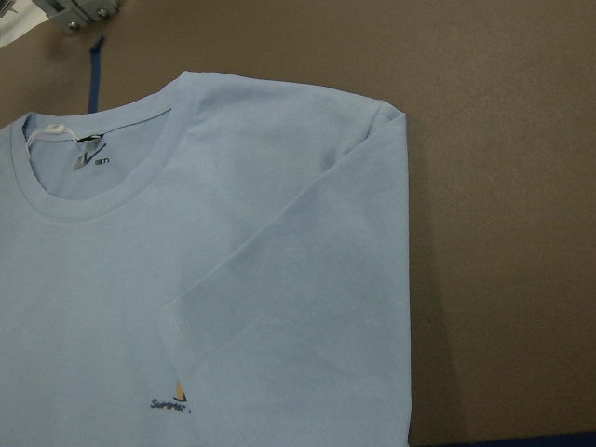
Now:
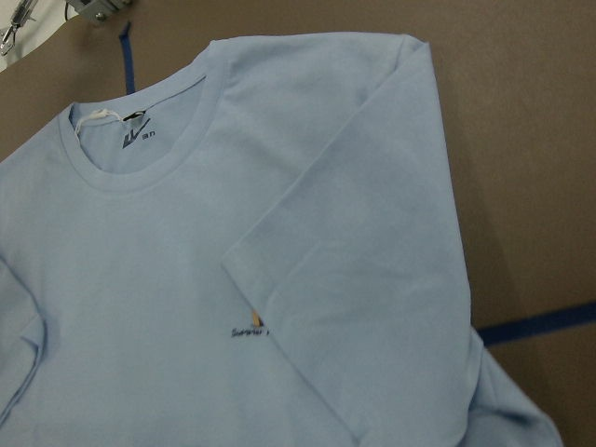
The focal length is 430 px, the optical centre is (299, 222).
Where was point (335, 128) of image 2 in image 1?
[296, 189]
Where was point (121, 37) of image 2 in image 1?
[92, 51]
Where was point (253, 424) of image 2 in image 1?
out of view
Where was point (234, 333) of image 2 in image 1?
[153, 405]
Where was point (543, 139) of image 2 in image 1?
[511, 241]
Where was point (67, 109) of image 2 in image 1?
[23, 118]
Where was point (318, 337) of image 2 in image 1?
[242, 425]
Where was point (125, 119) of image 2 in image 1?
[80, 140]
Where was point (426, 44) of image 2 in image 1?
[403, 115]
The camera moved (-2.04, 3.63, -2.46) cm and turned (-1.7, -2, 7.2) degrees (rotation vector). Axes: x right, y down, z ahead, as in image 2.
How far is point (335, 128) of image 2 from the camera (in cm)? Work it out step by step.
In image 1: (296, 189)
Lens distortion: small
With the camera's turn undone = (296, 189) rotated by (1.7, 2, -7.2) degrees = (306, 176)
Shift in y = 176 - 128 = 48 px
Pixels from centre = 176 - 222 = -46 px
Depth = (focal length × move down - pixels from centre × move ahead) / shift = (430 × 3.63 - (-46) × (-2.46)) / 48 = (1560.9 - 113.16) / 48 = 1447.74 / 48 = 30.2 cm
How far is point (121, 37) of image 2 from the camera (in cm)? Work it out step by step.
In image 1: (92, 51)
Lens distortion: small
With the camera's turn undone = (92, 51) rotated by (1.7, 2, -7.2) degrees = (88, 65)
Shift in x = 88 - 121 = -33 px
Pixels from centre = 88 - 299 = -211 px
Depth = (focal length × move right - pixels from centre × move ahead) / shift = (430 × (-2.04) - (-211) × (-2.46)) / (-33) = (-877.2 - 519.06) / (-33) = -1396.26 / (-33) = 42.3 cm
